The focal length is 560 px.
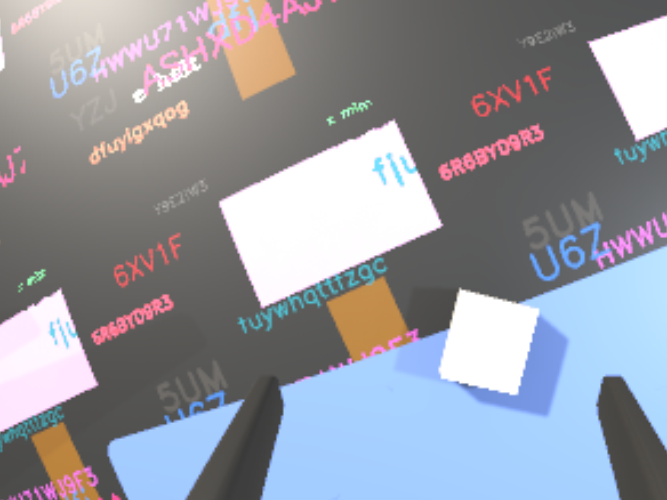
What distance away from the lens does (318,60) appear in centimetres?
27.8

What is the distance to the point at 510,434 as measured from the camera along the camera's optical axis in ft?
0.841

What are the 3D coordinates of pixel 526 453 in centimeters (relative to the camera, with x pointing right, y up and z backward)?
(9.4, -10.3, -25.5)

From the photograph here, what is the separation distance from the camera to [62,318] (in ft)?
0.978

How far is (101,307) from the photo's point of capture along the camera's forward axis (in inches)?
11.56

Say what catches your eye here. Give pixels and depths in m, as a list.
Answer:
- block [487,341]: 0.239 m

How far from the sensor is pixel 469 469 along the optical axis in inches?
10.20

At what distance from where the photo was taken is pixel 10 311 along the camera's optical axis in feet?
1.001

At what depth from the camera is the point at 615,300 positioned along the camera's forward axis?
250 mm

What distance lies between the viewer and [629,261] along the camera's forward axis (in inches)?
9.80
